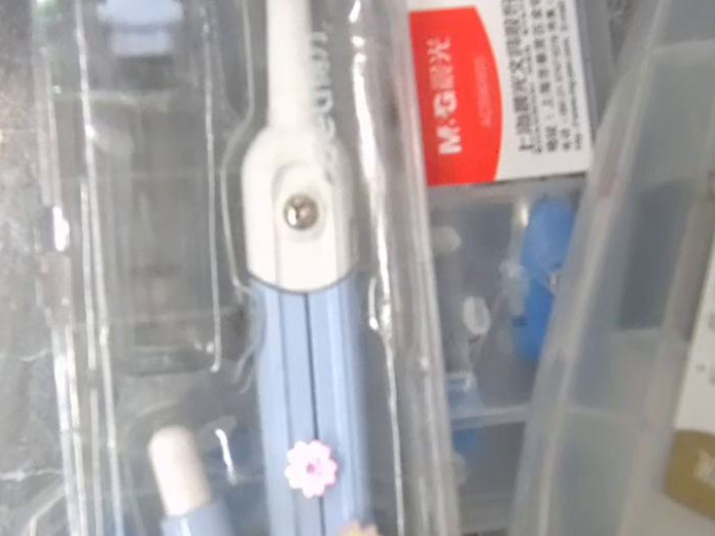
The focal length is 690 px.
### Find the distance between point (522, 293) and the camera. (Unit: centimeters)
10.8 cm

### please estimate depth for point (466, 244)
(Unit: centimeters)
10.7 cm

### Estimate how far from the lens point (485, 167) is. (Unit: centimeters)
10.9 cm

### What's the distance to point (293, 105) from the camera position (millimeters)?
98 mm

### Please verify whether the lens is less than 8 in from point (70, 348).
yes

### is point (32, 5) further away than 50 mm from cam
yes

